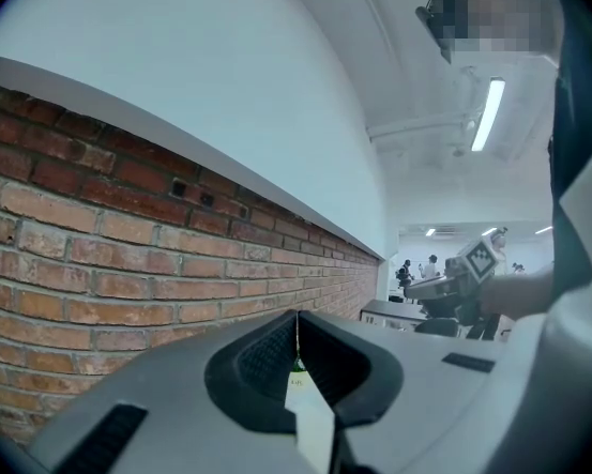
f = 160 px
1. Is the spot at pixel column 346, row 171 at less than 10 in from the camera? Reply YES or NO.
NO.
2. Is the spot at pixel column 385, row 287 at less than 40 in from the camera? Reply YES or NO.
NO.
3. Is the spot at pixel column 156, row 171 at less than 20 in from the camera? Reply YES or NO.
YES.
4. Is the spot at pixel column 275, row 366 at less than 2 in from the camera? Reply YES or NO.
NO.
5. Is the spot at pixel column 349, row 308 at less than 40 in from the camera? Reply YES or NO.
NO.
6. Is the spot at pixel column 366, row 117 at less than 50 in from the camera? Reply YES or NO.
NO.
